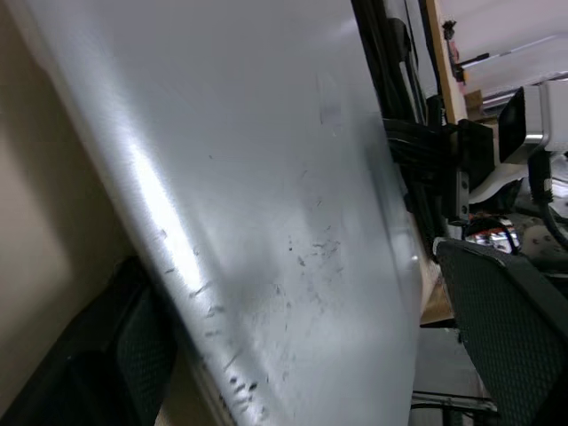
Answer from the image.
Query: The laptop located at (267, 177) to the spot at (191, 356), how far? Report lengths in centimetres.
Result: 5.3 cm
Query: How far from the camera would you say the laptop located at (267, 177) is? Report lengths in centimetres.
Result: 10.4 cm
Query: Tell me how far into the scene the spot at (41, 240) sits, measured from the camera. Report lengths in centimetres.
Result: 6.8 cm
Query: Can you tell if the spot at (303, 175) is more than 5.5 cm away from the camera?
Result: Yes
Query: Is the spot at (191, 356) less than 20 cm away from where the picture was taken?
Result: Yes
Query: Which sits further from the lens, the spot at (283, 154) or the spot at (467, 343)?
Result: The spot at (283, 154)
